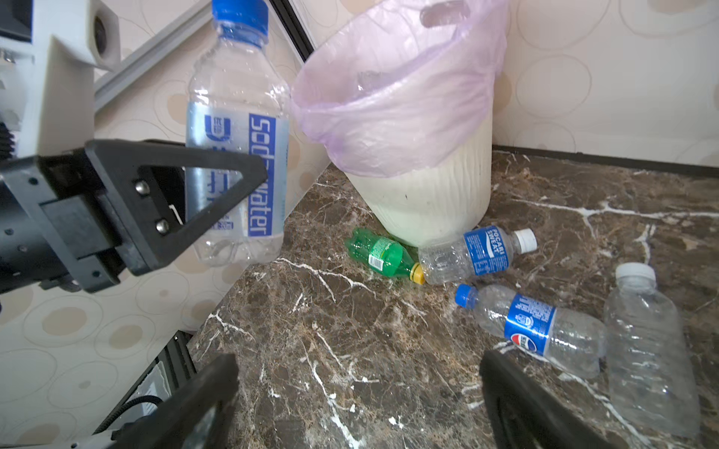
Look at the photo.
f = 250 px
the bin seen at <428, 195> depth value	34.7 cm.
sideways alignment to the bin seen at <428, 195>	9.9 cm to the right.
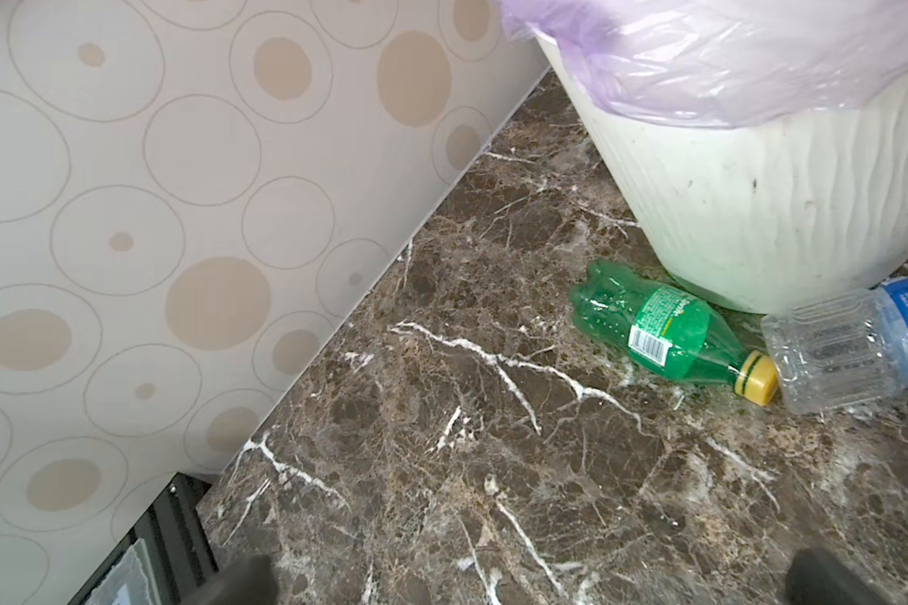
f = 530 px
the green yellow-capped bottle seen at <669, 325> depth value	37.0 cm.
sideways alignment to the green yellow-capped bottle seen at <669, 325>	9.9 cm to the right.
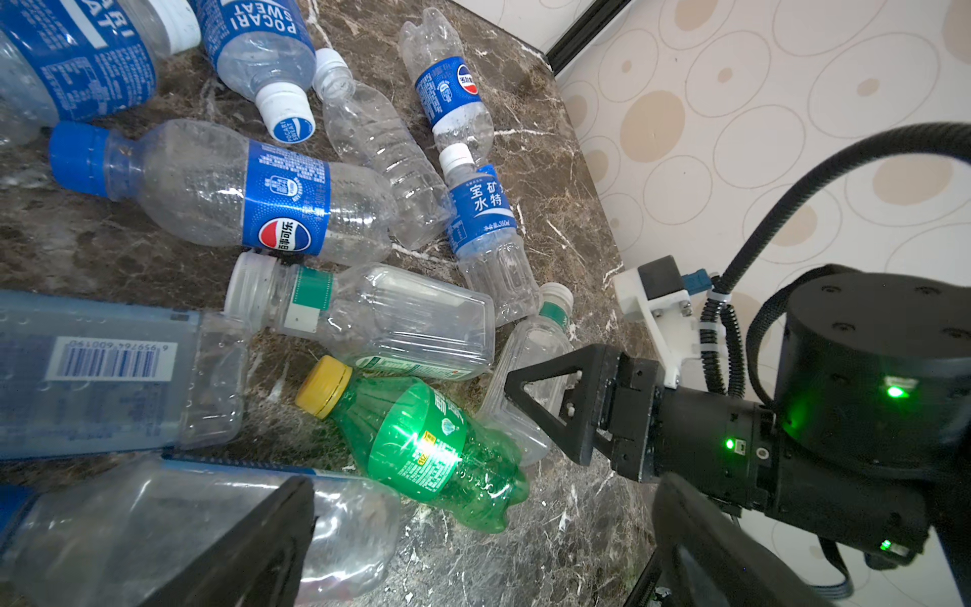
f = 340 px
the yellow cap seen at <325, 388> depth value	18.4 cm.
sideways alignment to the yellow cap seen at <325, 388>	8.3 cm to the left.
